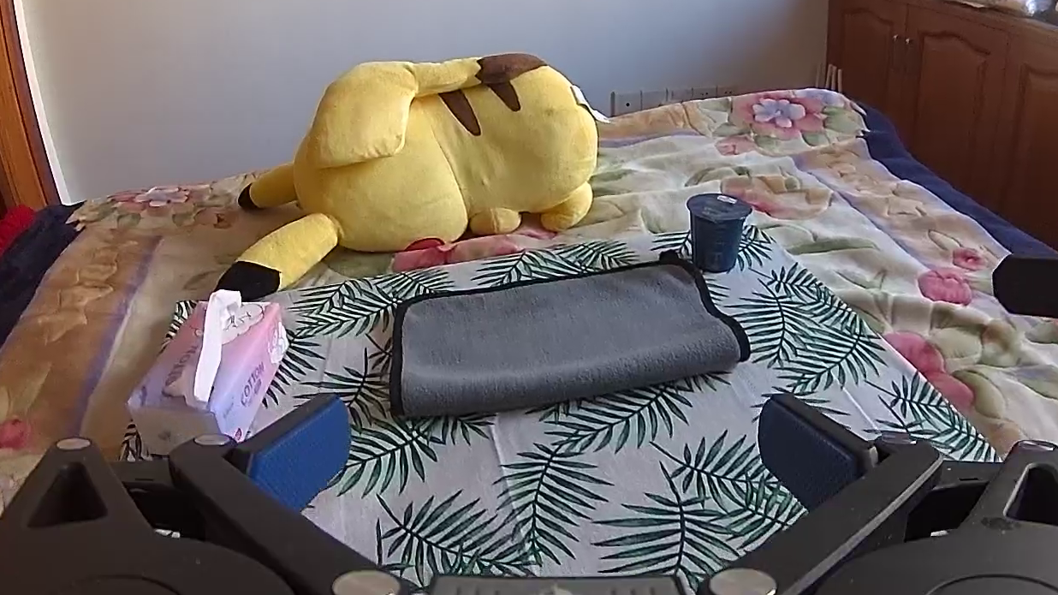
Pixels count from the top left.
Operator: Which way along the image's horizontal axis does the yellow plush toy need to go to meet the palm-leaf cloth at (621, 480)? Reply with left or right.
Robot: Right
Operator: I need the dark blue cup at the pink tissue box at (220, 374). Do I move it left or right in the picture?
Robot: Left
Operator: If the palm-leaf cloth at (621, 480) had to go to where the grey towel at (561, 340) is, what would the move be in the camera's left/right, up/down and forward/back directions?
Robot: Left 4.0 cm, up 7.8 cm, forward 12.5 cm
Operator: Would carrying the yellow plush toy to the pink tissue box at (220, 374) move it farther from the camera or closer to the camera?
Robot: Closer
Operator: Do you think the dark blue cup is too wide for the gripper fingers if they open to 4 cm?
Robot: Yes
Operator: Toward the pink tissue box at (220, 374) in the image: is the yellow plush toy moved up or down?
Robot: Down
